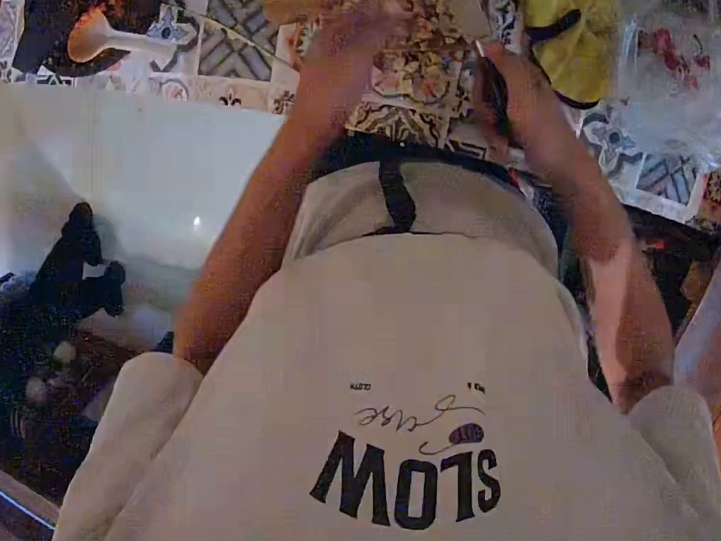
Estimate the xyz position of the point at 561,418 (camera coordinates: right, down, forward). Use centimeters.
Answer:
(13.0, 9.9, 24.7)

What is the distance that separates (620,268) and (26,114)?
1.88 meters

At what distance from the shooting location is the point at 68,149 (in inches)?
51.76

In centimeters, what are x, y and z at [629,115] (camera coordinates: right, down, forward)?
(31.5, -17.7, 40.8)

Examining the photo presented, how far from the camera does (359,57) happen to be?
417 mm

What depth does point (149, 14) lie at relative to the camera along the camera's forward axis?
0.39 metres

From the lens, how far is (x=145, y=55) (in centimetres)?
43.5

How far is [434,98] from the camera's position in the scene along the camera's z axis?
0.43m

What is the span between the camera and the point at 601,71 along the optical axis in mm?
379

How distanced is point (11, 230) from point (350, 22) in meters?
1.62

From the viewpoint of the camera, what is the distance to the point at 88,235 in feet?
4.76

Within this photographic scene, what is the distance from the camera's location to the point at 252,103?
0.46 meters

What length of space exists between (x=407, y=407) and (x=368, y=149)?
0.32 metres

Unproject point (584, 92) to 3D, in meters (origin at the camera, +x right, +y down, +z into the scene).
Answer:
(0.249, -0.194, 0.400)

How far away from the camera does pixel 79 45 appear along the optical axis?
377 millimetres
